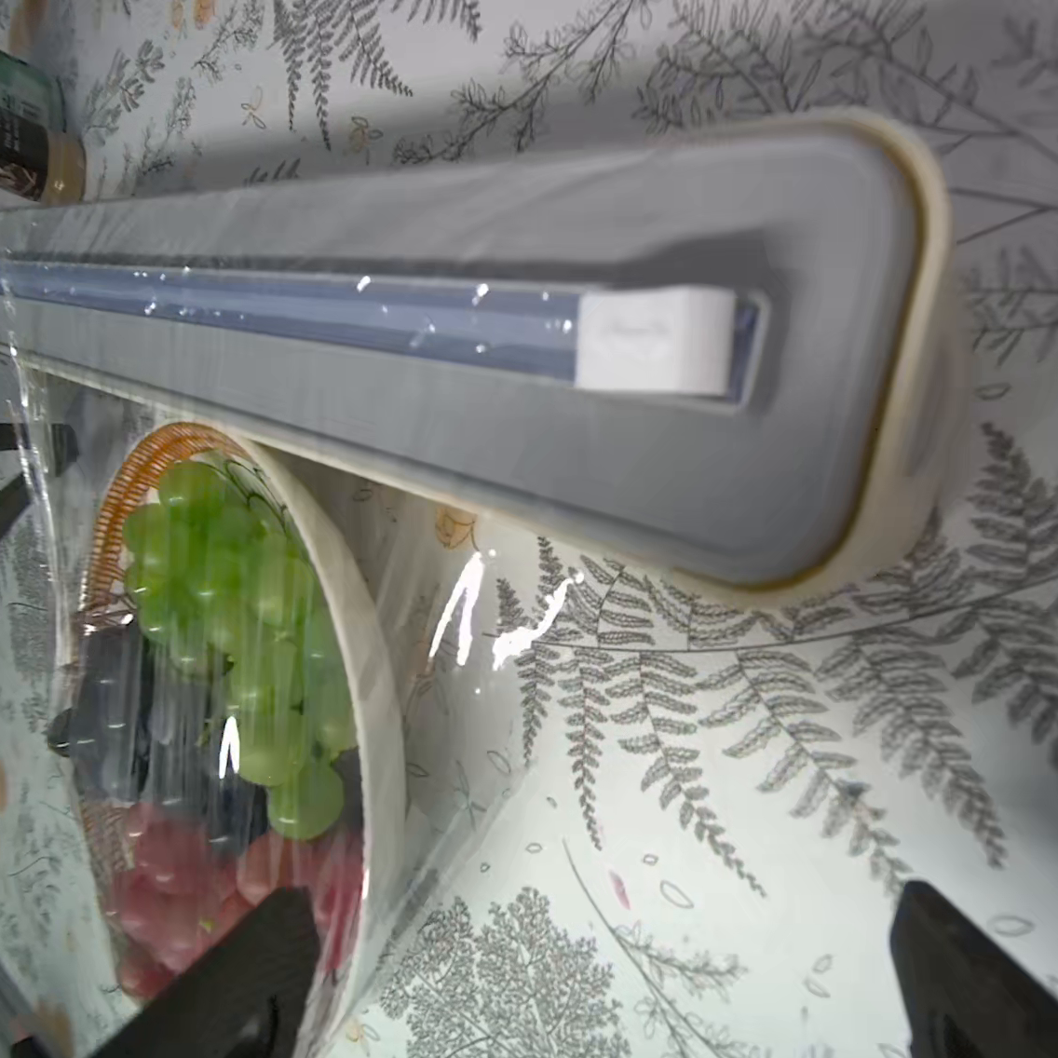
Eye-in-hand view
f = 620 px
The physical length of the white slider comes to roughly 0.8 inches.
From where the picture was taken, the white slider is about 3.0 inches away.
